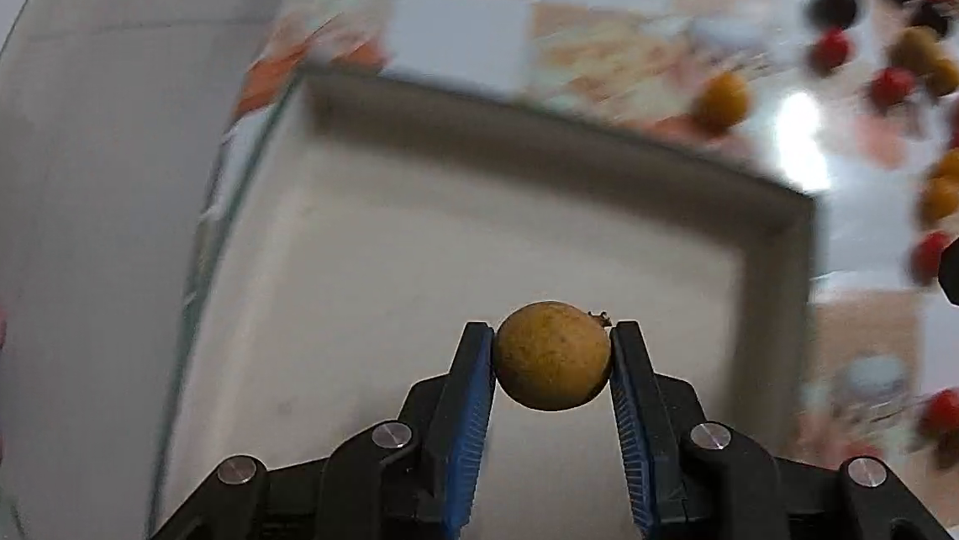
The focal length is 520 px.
1. how wide the tan fruit seen at (x=554, y=352) is (inches)? Number only.
1.0
2. Farther one, the white tray or the tan fruit seen at (x=554, y=352)?
white tray
